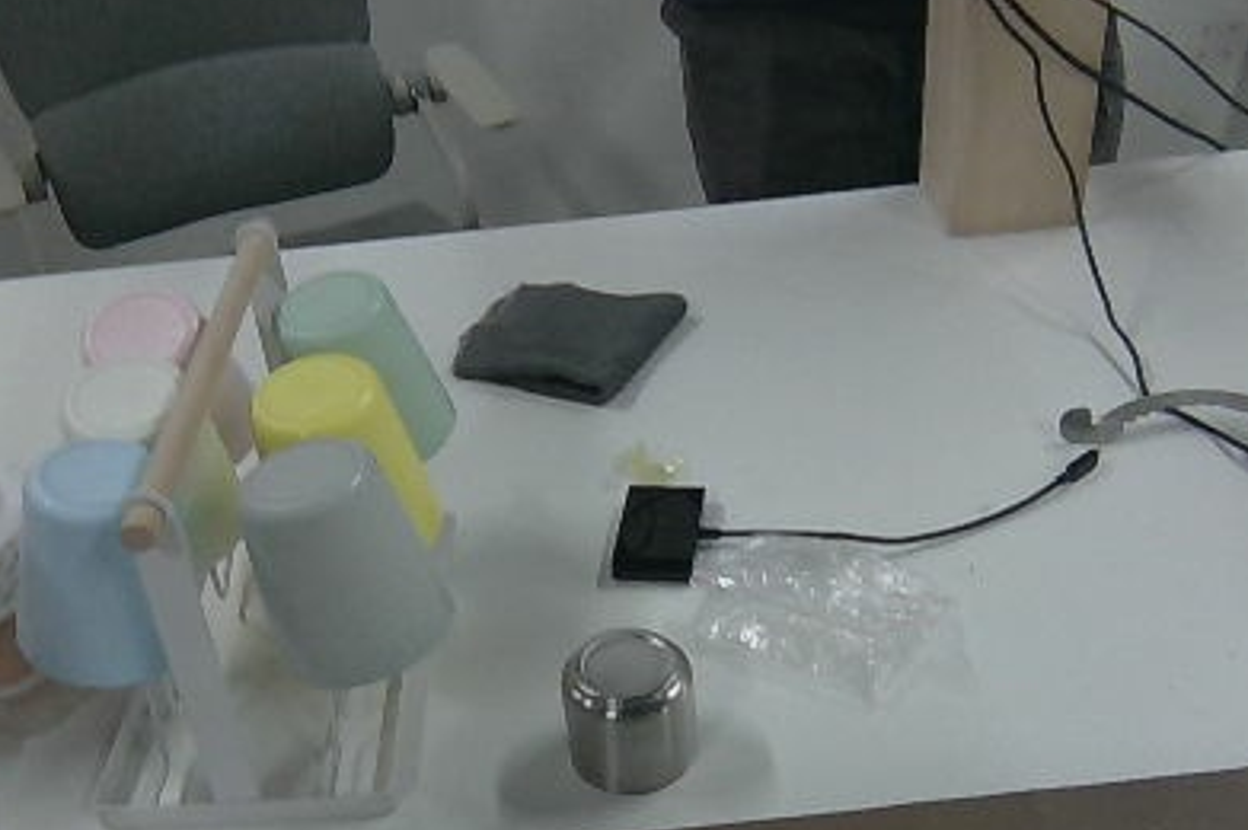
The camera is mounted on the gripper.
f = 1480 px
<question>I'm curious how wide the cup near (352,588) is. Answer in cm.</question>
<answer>~6.3 centimeters.</answer>
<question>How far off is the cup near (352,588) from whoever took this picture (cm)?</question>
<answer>~57.7 centimeters.</answer>
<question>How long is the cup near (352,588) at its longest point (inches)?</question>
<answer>~3.9 inches.</answer>
